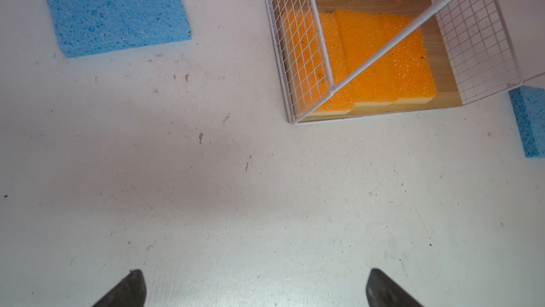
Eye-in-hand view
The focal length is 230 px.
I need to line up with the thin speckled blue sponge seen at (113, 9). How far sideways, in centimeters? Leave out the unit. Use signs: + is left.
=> 13.8
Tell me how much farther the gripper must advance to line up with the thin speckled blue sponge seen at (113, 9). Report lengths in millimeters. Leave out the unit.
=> 201
